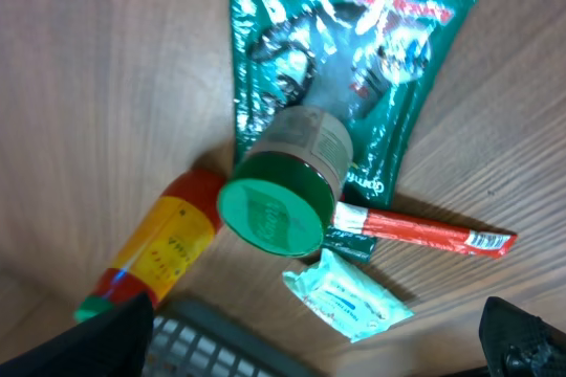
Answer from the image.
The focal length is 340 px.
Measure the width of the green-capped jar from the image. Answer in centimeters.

5.8 centimeters

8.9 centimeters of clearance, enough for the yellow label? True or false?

true

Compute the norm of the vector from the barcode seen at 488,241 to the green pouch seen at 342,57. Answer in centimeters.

18.3 centimeters

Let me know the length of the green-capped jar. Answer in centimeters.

9.7 centimeters

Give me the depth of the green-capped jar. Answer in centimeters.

17.8 centimeters

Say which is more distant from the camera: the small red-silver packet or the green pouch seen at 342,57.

the small red-silver packet

